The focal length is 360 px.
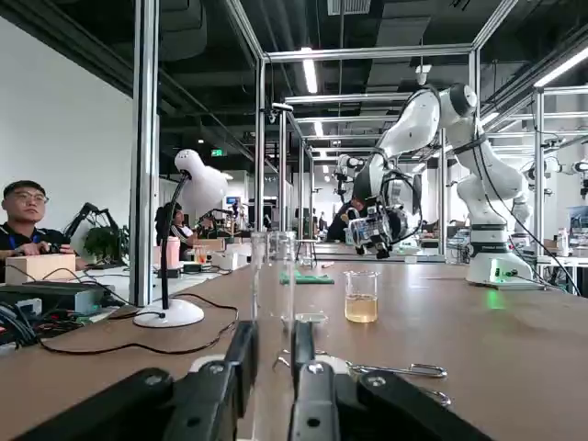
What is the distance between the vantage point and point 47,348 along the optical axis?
0.55 metres

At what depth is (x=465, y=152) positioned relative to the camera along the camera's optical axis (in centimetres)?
115.6

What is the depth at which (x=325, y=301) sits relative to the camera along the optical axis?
0.94m

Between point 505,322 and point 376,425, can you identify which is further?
point 505,322

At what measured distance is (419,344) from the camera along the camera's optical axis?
0.59 m

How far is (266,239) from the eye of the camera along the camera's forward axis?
5.42 inches

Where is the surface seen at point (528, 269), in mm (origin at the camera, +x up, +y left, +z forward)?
(-147, -777, 1179)

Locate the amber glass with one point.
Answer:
(361,295)

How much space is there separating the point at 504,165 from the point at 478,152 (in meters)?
0.10

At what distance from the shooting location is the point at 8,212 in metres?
1.85

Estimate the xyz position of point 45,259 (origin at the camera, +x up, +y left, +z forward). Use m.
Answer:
(-0.121, 0.891, 1.259)

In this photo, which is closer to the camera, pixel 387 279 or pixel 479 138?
pixel 479 138

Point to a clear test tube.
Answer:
[275,293]

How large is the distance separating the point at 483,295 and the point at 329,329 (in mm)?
588

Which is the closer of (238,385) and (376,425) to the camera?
(376,425)

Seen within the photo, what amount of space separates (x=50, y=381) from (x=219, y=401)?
47.0 centimetres

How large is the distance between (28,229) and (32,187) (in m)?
0.22

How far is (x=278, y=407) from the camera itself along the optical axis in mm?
138

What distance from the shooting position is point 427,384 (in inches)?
17.32
